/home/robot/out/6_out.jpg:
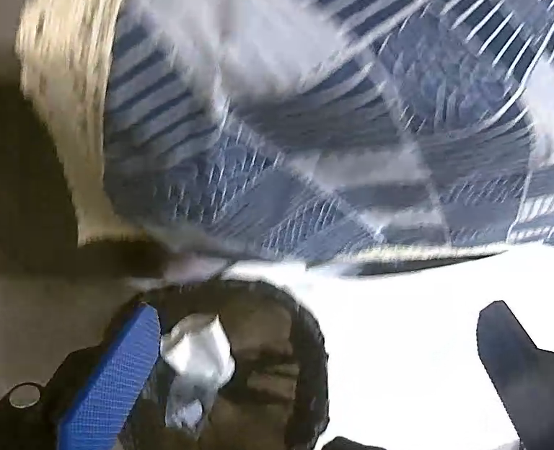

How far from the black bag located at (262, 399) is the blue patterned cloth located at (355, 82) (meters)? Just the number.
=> 0.462
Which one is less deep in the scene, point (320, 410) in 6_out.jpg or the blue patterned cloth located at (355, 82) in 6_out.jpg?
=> blue patterned cloth located at (355, 82) in 6_out.jpg
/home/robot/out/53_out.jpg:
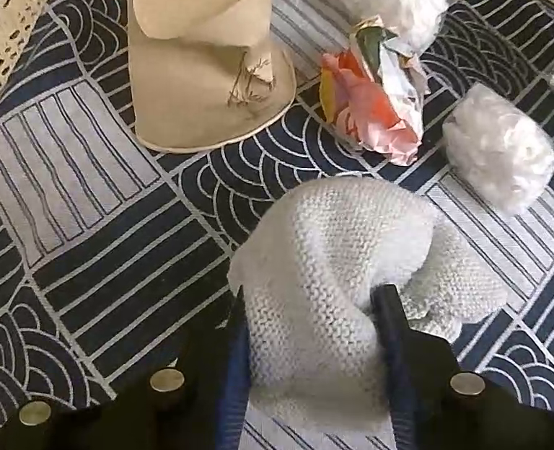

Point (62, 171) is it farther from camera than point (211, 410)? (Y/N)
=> Y.
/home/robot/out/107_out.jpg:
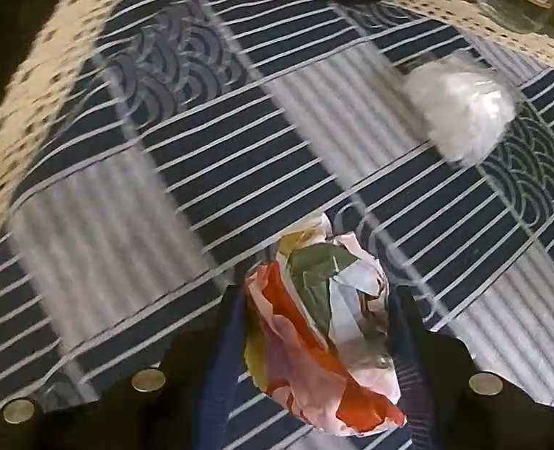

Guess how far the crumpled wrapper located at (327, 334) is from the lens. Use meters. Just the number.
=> 0.108
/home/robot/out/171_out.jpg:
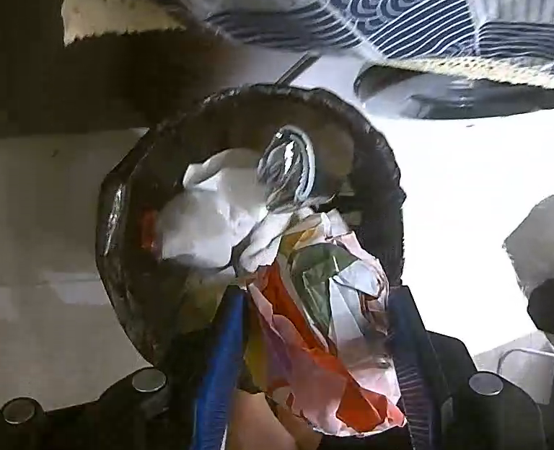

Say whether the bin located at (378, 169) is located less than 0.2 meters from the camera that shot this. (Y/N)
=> N.
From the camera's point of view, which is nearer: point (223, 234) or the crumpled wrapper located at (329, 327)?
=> crumpled wrapper located at (329, 327)
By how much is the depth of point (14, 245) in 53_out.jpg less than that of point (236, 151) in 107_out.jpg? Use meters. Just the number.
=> 0.041
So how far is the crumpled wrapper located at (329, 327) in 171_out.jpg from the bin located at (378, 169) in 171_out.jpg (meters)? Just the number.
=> 0.289
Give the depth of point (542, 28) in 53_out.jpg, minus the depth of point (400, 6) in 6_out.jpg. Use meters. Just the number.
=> 0.053
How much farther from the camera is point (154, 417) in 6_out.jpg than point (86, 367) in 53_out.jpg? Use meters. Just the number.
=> 0.320
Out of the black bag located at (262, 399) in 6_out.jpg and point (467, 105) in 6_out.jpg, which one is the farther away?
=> black bag located at (262, 399) in 6_out.jpg
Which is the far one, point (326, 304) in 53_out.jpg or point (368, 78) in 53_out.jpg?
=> point (368, 78) in 53_out.jpg
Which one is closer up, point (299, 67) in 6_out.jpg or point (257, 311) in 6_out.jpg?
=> point (299, 67) in 6_out.jpg
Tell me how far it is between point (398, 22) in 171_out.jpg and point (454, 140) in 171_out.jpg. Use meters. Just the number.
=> 0.791
